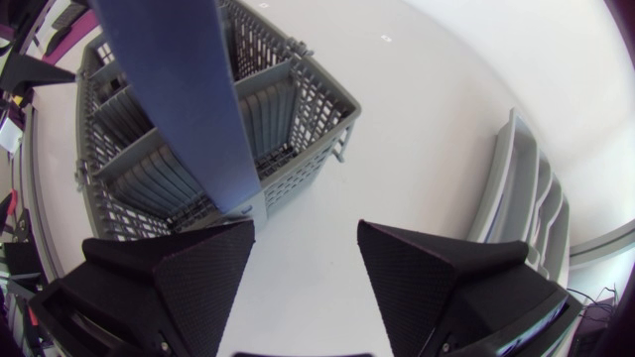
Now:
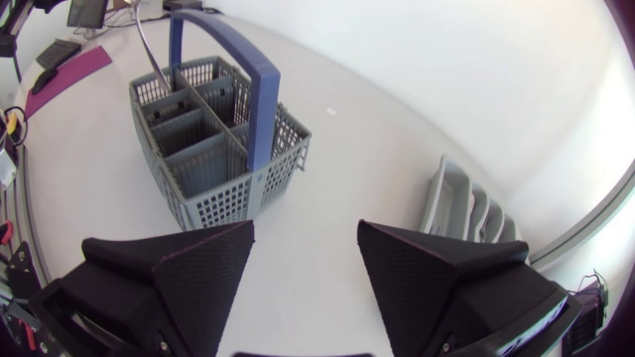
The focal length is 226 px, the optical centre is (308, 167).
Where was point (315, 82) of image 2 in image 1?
[366, 8]
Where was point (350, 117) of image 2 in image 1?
[409, 49]
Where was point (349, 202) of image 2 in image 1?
[410, 149]
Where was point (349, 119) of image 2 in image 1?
[408, 50]
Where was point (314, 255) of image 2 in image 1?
[361, 216]
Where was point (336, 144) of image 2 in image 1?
[395, 76]
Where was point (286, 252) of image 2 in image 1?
[325, 210]
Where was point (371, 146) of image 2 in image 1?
[434, 84]
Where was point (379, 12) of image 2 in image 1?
out of view
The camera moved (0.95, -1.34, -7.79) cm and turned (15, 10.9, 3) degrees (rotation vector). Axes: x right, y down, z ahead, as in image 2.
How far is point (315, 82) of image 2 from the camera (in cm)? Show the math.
Same point in image 1: (366, 8)
Lens distortion: too large to triangulate
Estimated depth ≈ 56.1 cm
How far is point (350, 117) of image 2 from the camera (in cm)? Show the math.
Same point in image 1: (409, 49)
Lens distortion: too large to triangulate
Estimated depth ≈ 50.2 cm
